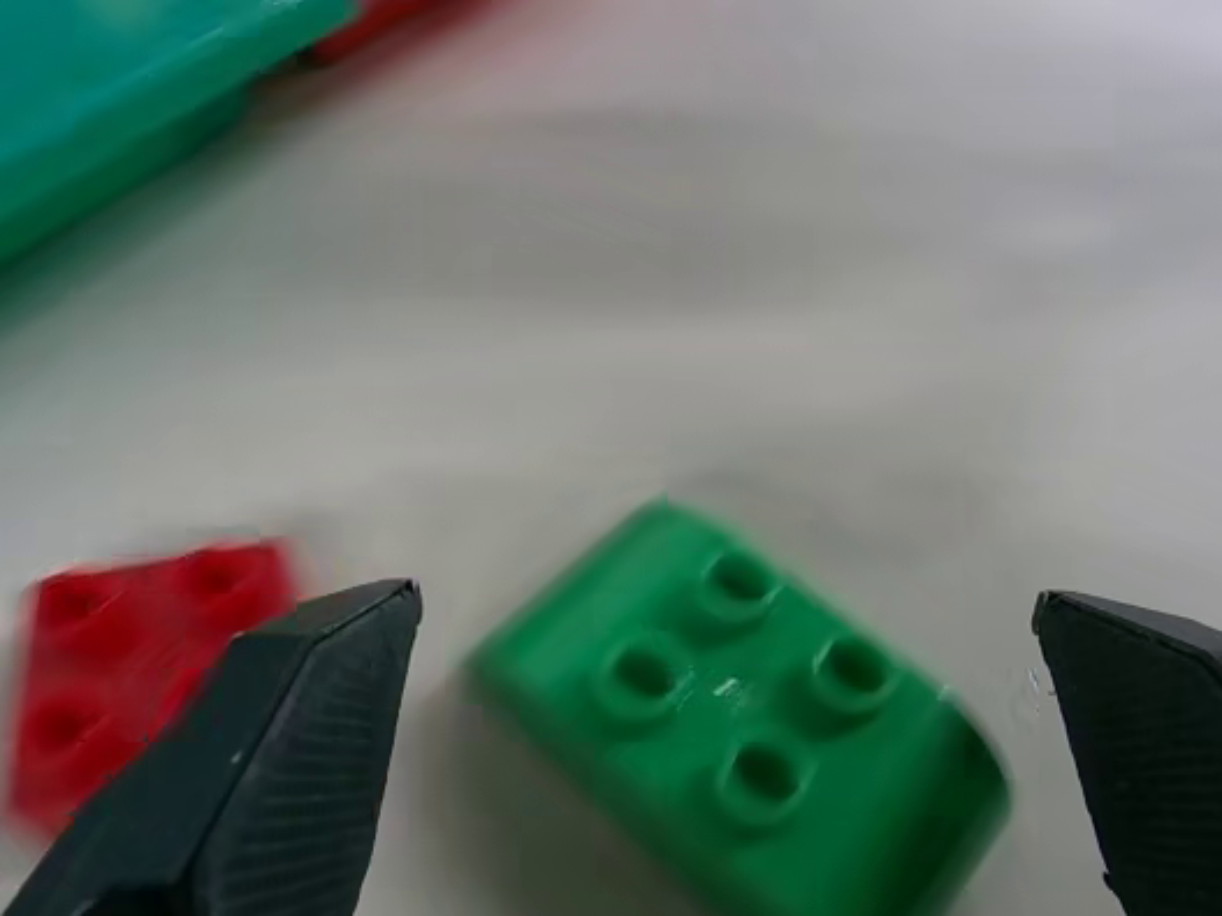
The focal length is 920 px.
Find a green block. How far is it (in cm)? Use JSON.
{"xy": [738, 720], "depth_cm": 10.1}
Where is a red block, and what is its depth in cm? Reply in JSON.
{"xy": [126, 662], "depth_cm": 10.5}
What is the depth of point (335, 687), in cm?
7.5
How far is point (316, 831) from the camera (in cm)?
7.1
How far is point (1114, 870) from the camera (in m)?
0.085
